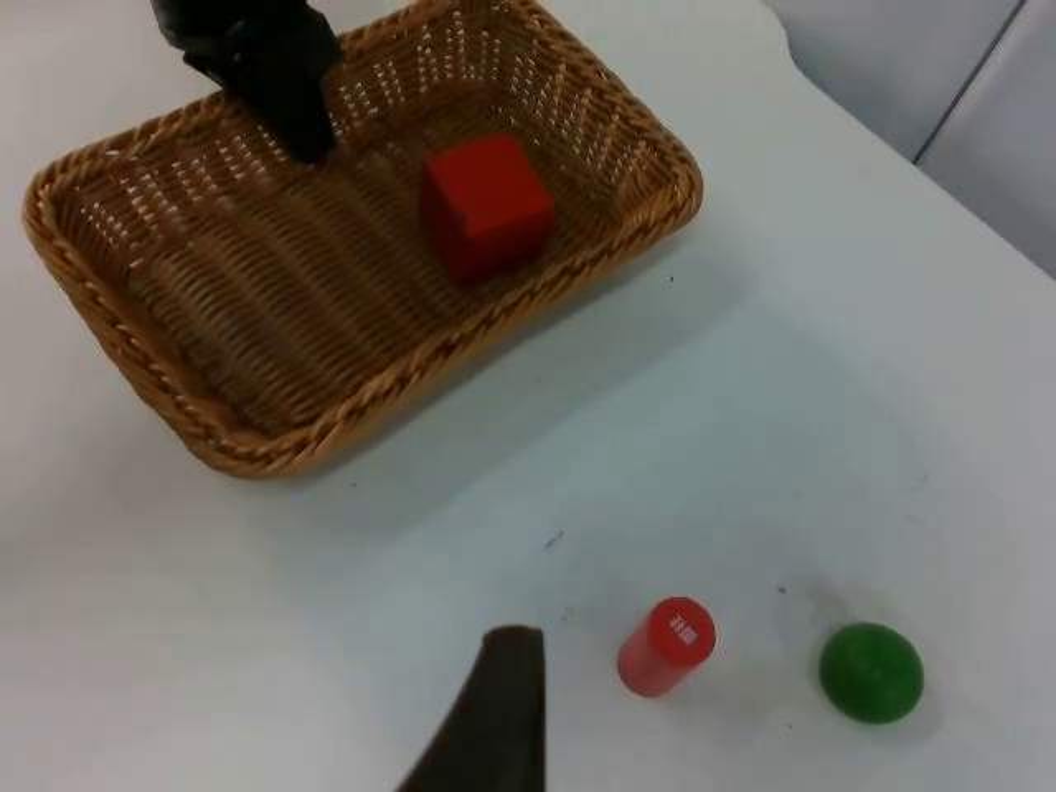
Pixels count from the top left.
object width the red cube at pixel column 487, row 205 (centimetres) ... 6
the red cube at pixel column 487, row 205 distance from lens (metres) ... 0.48
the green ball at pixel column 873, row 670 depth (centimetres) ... 43
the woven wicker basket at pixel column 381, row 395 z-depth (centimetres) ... 44
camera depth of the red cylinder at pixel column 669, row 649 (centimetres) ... 40
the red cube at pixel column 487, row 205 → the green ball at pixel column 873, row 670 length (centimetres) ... 27
